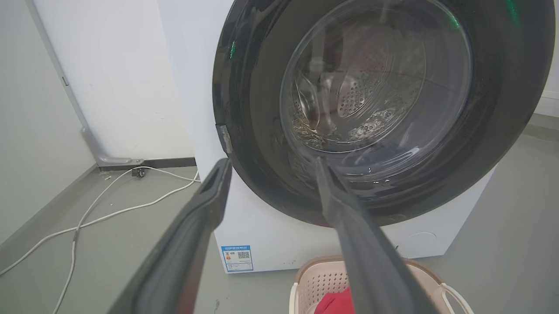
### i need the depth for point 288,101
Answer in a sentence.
Seen from the camera, point 288,101 lies at a depth of 35.4 cm.

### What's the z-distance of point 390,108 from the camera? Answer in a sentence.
From the viewpoint of this photo, point 390,108 is 40.5 cm away.

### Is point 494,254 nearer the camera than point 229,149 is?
nope

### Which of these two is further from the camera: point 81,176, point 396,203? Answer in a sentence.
Between point 81,176 and point 396,203, the one lying at greater depth is point 81,176.

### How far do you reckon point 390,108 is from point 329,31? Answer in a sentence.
The estimated distance from point 329,31 to point 390,108 is 19.5 cm.

